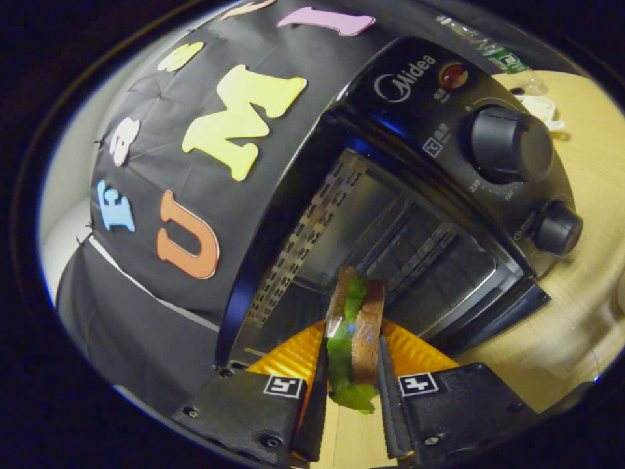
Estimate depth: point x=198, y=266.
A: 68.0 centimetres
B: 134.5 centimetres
A
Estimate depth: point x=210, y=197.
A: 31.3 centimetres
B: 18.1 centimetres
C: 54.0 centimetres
C
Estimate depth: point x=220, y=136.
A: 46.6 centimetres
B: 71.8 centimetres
A
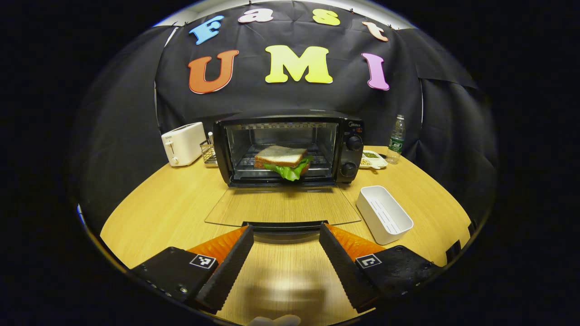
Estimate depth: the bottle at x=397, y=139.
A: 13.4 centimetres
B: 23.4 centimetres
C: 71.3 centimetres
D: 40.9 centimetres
D
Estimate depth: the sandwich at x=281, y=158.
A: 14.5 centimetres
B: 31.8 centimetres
B
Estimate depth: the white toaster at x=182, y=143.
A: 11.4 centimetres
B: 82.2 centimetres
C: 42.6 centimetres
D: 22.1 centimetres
C
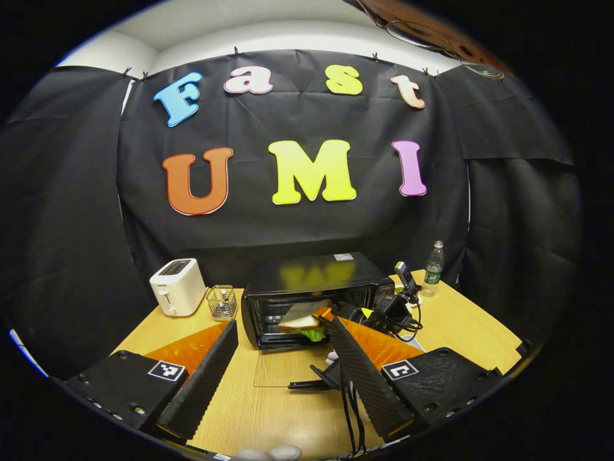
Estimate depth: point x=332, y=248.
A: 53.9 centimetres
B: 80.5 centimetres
B
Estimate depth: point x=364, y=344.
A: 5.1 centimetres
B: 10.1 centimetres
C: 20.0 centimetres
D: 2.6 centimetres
B
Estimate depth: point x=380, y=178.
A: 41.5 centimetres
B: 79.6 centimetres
B
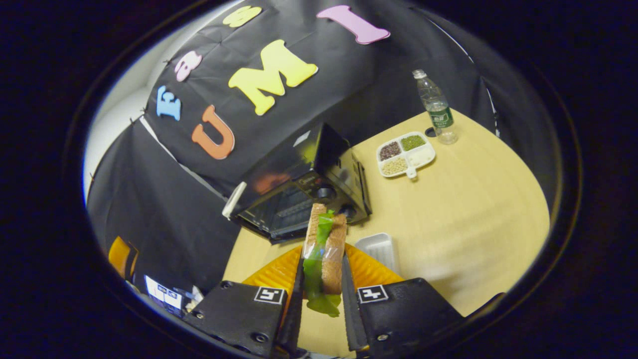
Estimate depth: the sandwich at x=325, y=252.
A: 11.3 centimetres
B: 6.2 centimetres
A
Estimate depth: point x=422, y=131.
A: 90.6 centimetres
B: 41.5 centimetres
B
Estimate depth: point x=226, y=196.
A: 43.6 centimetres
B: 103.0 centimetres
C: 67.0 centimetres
B
